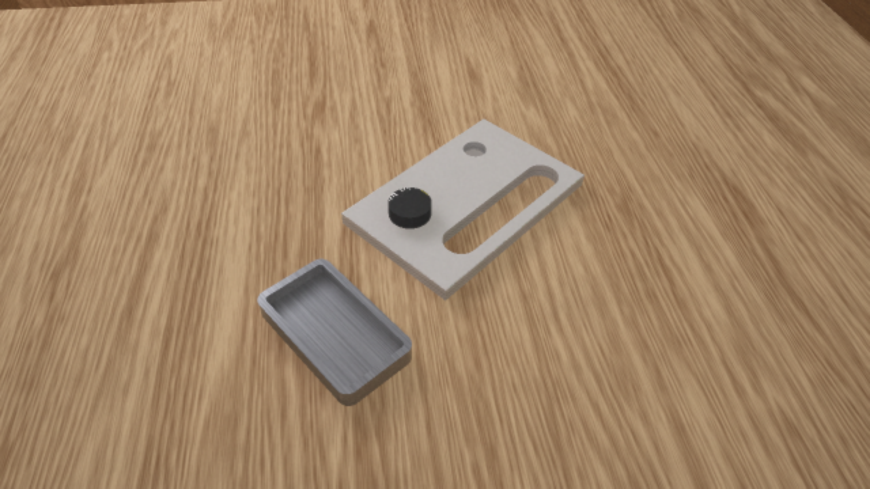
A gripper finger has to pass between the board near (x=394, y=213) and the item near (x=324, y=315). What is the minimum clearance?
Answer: 1.3 inches
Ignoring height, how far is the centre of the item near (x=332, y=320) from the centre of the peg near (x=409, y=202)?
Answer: 3.8 inches
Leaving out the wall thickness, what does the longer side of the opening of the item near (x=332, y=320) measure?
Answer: 3.0 inches
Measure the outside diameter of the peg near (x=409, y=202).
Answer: 1.1 inches
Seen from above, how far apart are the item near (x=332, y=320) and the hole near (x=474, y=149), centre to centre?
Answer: 6.9 inches
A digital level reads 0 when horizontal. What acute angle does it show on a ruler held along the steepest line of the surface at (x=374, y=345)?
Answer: 0 deg
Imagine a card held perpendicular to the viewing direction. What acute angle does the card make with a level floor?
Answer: 42 deg
